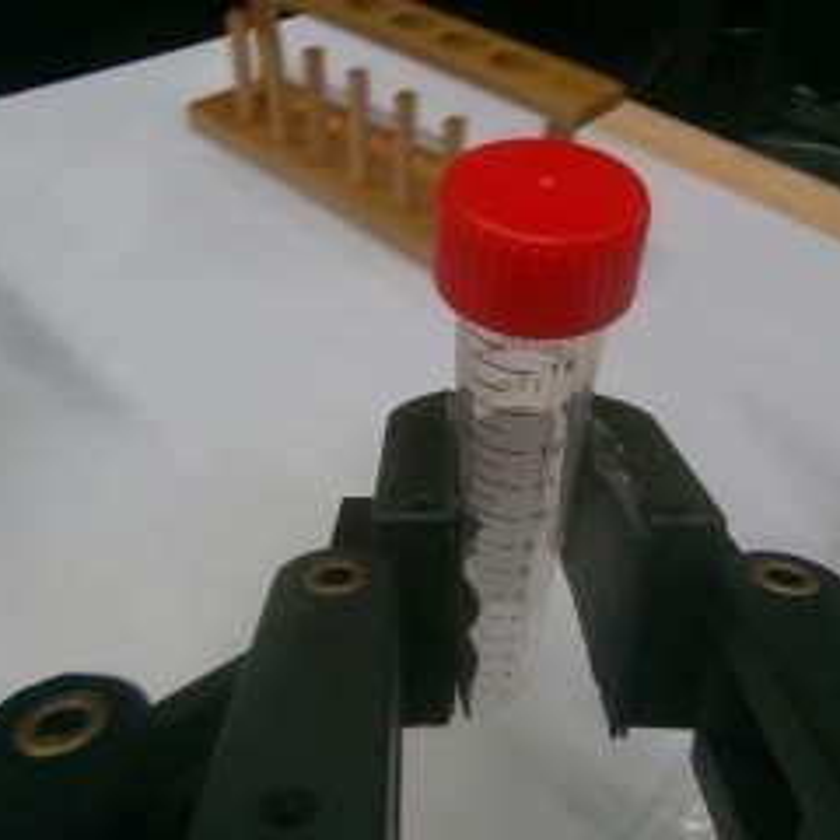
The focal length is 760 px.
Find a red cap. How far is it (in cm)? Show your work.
Location: (540, 239)
Edges: (435, 238), (645, 238)
Apparent span = 645 − 435 = 210 px
Actual span ≈ 1.7 cm
Depth = focal length × actual span ÷ apparent span = 760 × 1.7 ÷ 210 = 6.2 cm
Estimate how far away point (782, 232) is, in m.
0.403
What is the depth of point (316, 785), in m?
0.049
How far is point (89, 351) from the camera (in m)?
0.311
